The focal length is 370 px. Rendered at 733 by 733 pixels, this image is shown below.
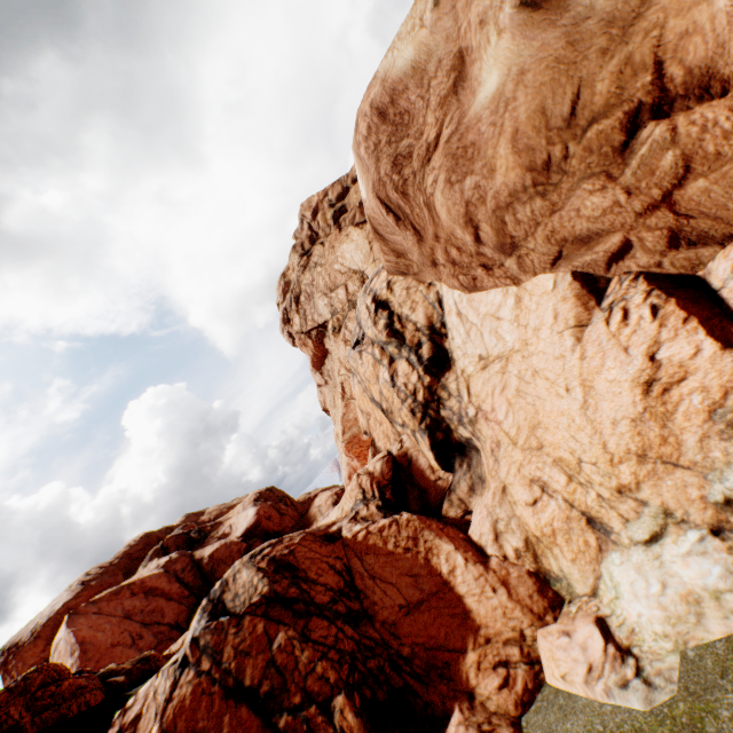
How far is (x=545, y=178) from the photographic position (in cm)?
781

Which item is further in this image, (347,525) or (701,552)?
(347,525)

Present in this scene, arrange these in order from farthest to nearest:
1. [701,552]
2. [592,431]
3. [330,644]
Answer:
[330,644] → [592,431] → [701,552]

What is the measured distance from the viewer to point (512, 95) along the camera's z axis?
7762mm

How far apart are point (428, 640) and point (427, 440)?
238 inches

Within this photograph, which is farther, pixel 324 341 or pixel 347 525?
pixel 324 341

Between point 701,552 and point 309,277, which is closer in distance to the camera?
point 701,552

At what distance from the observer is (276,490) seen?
62125 millimetres

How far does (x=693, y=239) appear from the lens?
21.8ft

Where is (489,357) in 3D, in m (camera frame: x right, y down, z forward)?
(3.78, -0.26, 11.25)

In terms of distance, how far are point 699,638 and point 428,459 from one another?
8.50 m

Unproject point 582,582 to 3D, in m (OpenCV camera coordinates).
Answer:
(4.36, 4.36, 7.40)

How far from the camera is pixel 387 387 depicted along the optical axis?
48.5 ft

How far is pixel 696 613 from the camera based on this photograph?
5.32 metres

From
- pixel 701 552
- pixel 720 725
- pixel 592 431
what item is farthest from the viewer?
pixel 592 431

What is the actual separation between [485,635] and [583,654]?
2.07 m

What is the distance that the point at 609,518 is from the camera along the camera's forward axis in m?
6.90

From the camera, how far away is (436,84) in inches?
384

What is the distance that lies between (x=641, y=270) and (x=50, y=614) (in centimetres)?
6200

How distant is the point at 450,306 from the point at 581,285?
5001 mm

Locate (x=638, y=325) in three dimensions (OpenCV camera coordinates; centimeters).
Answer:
(512, -77, 690)

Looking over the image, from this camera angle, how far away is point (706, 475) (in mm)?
5703

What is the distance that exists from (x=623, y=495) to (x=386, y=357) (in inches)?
379
